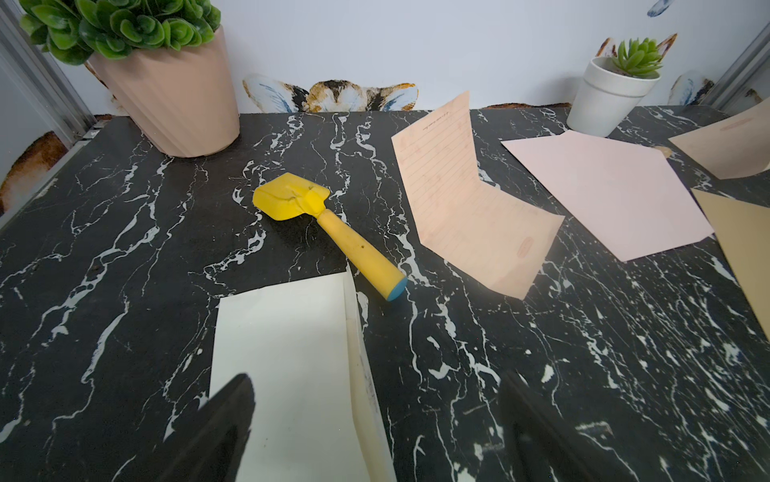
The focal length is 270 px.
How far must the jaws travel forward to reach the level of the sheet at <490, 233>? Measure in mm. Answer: 197 millimeters
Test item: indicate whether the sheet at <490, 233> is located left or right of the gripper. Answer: right
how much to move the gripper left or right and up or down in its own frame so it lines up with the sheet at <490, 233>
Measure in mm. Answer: 122 millimeters right, 41 millimeters down
